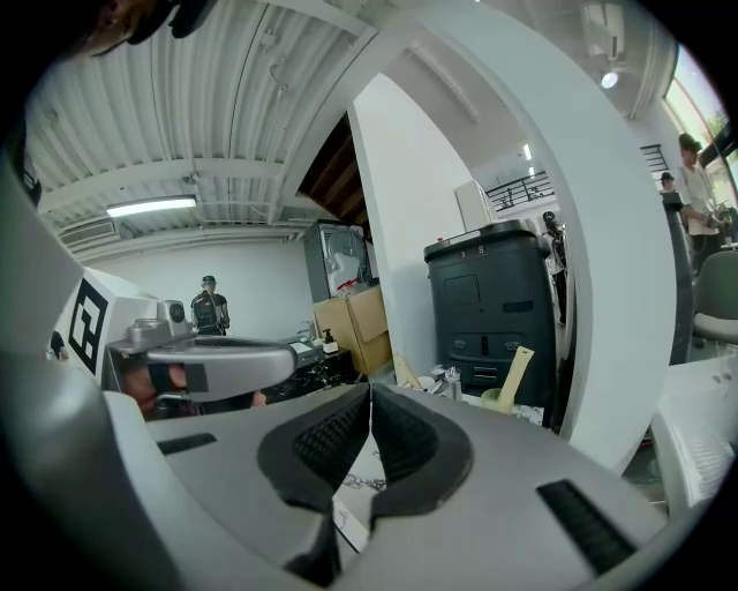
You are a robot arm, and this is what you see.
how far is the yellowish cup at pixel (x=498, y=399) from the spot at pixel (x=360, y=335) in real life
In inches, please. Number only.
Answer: 27.3
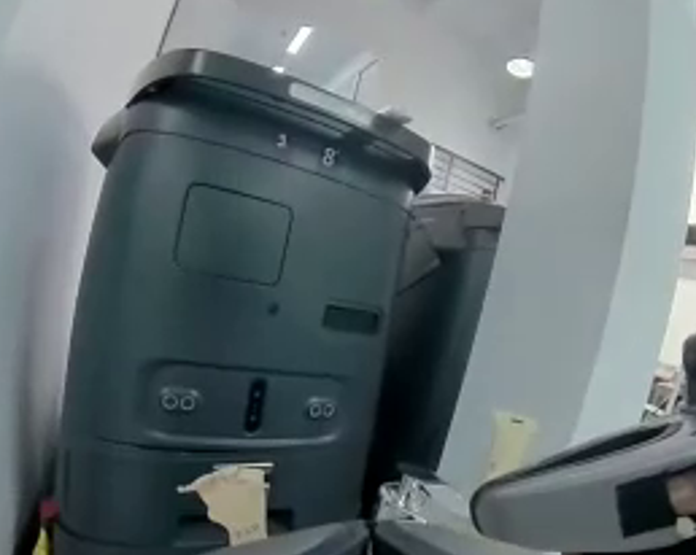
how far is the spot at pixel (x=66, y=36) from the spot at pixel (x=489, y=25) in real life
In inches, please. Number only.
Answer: 254.1
